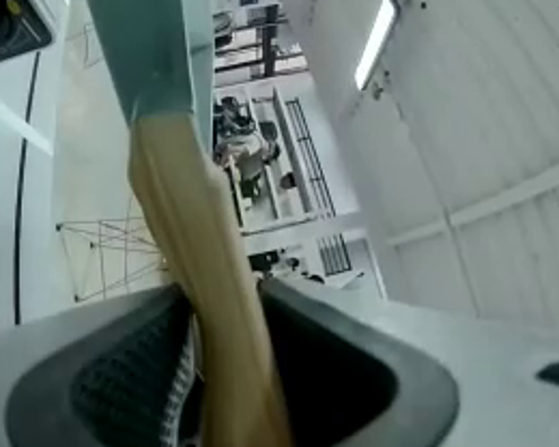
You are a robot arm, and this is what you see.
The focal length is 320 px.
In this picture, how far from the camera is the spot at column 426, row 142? Around 3.03 metres.
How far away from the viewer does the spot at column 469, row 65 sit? Around 2.13 metres.
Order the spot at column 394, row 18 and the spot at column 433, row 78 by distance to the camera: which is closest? The spot at column 394, row 18.
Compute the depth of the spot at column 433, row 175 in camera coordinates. Around 3.10 metres.
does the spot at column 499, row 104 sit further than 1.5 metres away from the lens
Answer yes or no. Yes.
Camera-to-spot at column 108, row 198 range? Around 2.28 metres.
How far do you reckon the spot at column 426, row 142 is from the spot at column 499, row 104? Around 1.03 metres.
